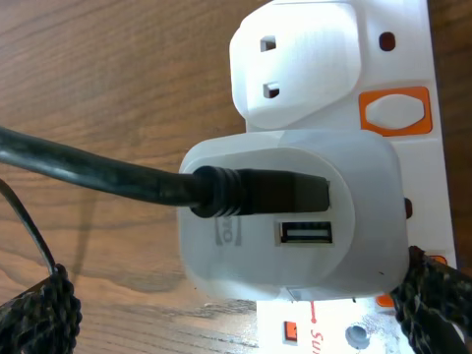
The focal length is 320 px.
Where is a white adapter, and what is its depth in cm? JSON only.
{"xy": [328, 255], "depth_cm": 7.8}
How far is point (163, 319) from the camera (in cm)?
17.5
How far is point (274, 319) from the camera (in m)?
0.12
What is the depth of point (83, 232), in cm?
21.0
